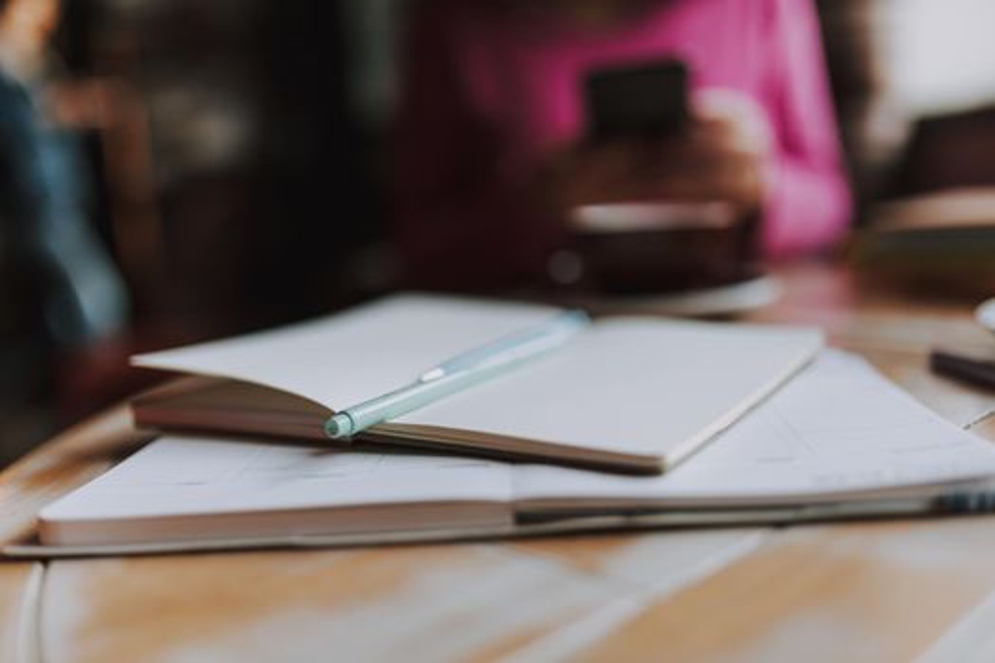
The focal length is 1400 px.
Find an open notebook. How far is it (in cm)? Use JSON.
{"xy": [497, 415], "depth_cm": 47.8}
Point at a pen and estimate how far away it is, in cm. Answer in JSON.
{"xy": [459, 374], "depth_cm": 51.0}
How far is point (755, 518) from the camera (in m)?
0.42
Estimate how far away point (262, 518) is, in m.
0.43
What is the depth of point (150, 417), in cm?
52.2
